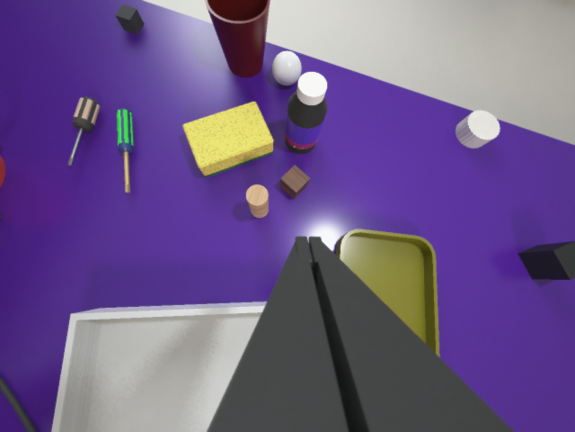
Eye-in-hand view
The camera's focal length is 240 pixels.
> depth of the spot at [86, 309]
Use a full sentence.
The spot at [86, 309] is at a depth of 285 millimetres.
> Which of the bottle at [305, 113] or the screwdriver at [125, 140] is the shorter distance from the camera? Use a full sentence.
Out of the bottle at [305, 113] and the screwdriver at [125, 140], closest to the camera is the bottle.
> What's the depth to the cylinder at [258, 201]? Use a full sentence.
The photo places the cylinder at [258, 201] at a depth of 268 millimetres.
